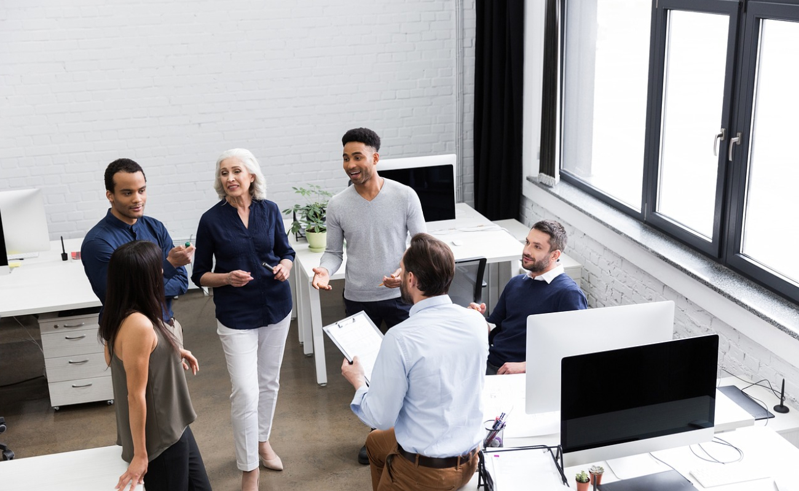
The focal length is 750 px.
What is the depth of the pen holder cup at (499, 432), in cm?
252.5
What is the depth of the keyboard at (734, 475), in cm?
235.4
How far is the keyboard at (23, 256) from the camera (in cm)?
468.0
